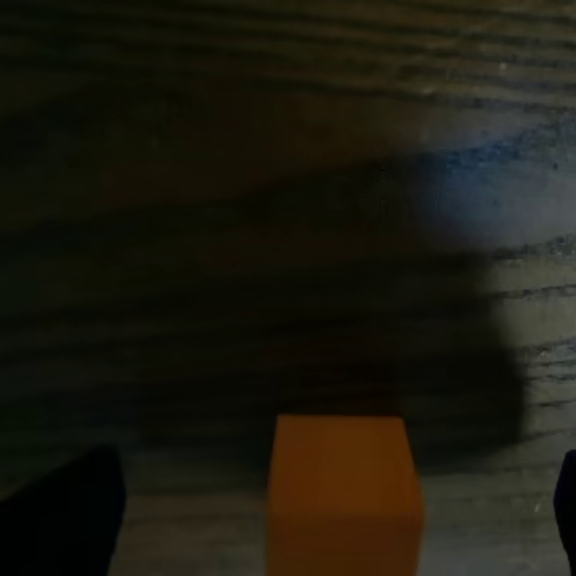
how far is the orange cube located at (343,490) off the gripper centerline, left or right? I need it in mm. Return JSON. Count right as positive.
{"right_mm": 2}

